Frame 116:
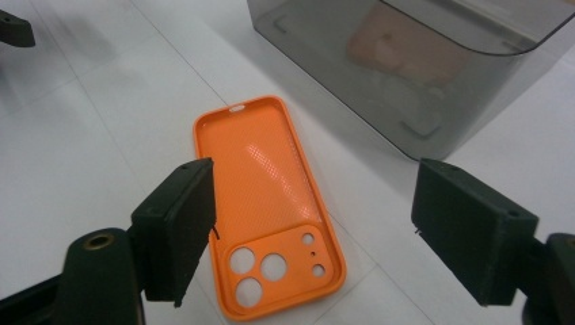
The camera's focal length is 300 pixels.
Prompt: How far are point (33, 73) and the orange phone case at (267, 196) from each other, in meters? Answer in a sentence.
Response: The straight-line distance between point (33, 73) and the orange phone case at (267, 196) is 0.282m.

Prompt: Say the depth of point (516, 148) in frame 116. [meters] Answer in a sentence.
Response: Point (516, 148) in frame 116 is at a depth of 0.204m.

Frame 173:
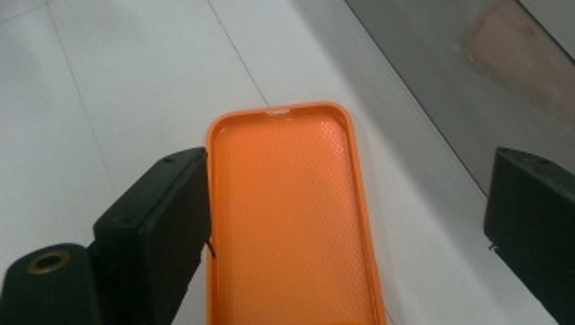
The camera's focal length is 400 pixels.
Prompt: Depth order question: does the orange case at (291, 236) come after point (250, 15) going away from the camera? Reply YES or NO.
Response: NO.

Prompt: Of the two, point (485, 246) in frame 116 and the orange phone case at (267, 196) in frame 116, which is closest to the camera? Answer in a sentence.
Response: For point (485, 246) in frame 116 versus the orange phone case at (267, 196) in frame 116, closer to the camera is point (485, 246) in frame 116.

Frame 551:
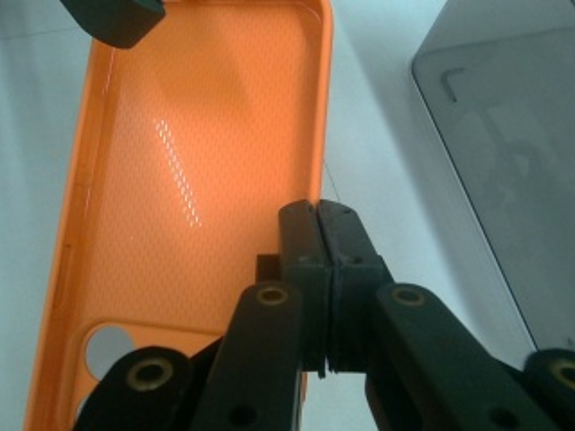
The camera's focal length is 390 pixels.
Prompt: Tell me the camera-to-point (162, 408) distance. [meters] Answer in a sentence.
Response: The depth of point (162, 408) is 0.049m.

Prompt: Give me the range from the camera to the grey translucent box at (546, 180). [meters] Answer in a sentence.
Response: Measured from the camera, the grey translucent box at (546, 180) is 0.167m away.

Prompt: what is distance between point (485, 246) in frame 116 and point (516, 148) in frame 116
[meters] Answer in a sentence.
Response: From point (485, 246) in frame 116 to point (516, 148) in frame 116 it is 0.178m.

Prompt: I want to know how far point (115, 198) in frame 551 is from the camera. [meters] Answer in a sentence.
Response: From where the picture was taken, point (115, 198) in frame 551 is about 0.108m away.

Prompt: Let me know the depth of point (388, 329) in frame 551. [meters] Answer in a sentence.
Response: Along the camera's viewing axis, point (388, 329) in frame 551 is 0.065m out.

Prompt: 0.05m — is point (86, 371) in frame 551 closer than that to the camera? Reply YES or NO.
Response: NO.

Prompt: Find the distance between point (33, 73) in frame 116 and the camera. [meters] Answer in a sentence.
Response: Along the camera's viewing axis, point (33, 73) in frame 116 is 0.294m out.

